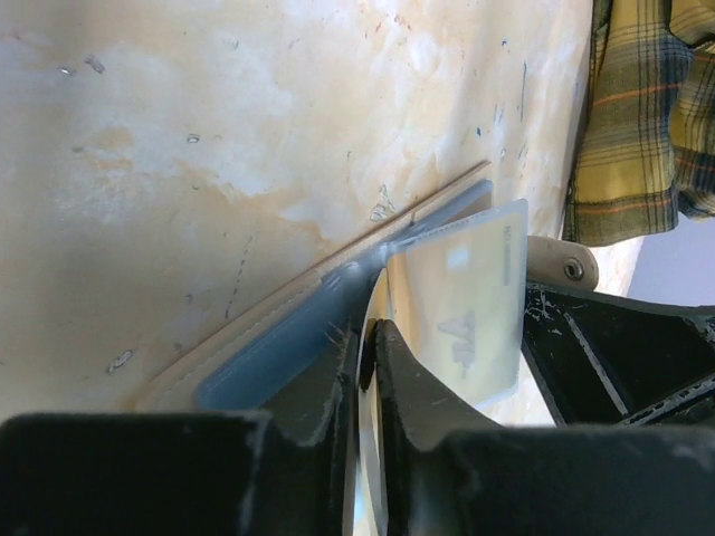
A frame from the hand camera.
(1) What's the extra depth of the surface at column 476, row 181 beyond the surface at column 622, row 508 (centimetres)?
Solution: 16.9 cm.
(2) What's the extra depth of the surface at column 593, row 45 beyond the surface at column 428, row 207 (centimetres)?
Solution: 7.7 cm.
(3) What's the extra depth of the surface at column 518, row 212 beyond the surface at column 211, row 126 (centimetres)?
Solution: 7.7 cm.
